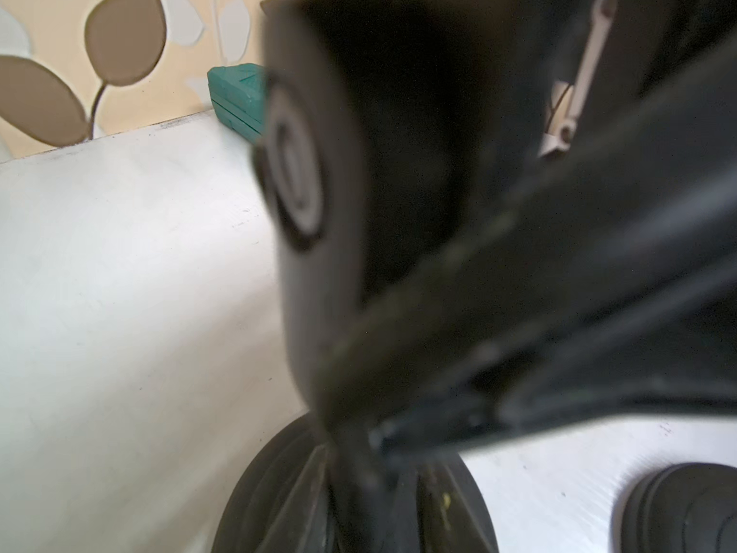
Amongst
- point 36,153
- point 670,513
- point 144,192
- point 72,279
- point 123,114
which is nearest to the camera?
point 670,513

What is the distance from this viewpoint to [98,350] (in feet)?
0.62

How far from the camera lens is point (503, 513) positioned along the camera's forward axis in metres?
0.14

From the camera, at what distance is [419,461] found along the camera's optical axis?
6.3cm

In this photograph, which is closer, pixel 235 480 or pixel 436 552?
pixel 436 552

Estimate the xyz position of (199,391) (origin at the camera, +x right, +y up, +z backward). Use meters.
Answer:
(-0.091, -0.059, -0.176)

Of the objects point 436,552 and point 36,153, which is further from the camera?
point 36,153

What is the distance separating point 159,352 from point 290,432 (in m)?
0.10

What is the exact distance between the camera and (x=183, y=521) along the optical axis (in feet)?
0.45

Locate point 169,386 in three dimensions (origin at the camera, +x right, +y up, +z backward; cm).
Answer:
(-10.8, -5.6, -17.8)

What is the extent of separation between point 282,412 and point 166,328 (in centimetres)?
9.4

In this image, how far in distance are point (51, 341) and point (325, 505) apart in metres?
0.21

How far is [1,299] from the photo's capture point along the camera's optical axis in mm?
213

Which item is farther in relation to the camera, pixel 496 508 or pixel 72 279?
pixel 72 279

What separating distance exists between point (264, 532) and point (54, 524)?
88 millimetres

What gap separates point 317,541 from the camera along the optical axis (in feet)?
0.23

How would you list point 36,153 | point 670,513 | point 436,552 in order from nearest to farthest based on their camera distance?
1. point 436,552
2. point 670,513
3. point 36,153

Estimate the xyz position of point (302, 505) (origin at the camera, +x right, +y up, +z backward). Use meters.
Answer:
(-0.014, -0.046, -0.069)

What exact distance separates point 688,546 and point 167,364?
0.850ft

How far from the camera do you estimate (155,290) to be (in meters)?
0.23

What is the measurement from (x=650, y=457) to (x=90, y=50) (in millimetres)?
595

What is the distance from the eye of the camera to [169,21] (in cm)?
41.5

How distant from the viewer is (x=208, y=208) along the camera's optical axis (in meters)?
0.30
